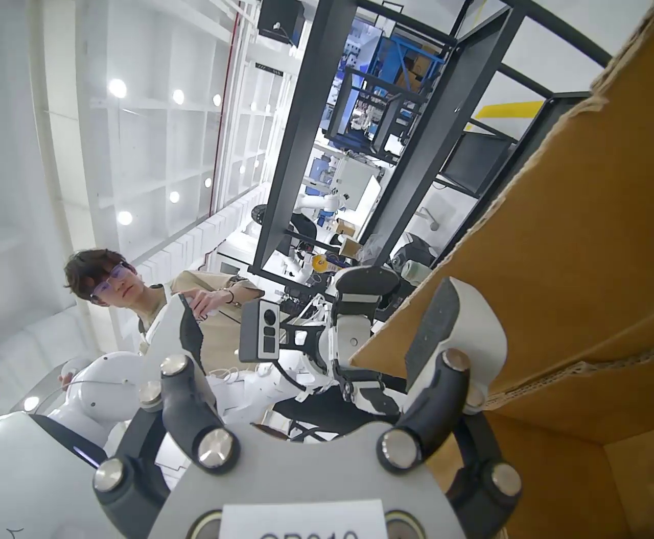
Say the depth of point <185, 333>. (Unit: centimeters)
about 9.8 cm
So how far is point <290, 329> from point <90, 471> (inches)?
about 11.9 in
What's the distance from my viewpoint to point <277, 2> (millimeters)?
about 2558 mm
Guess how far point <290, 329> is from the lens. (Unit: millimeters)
about 318 mm
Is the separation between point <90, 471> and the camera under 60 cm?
yes
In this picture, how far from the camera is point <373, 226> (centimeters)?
about 90.3 cm
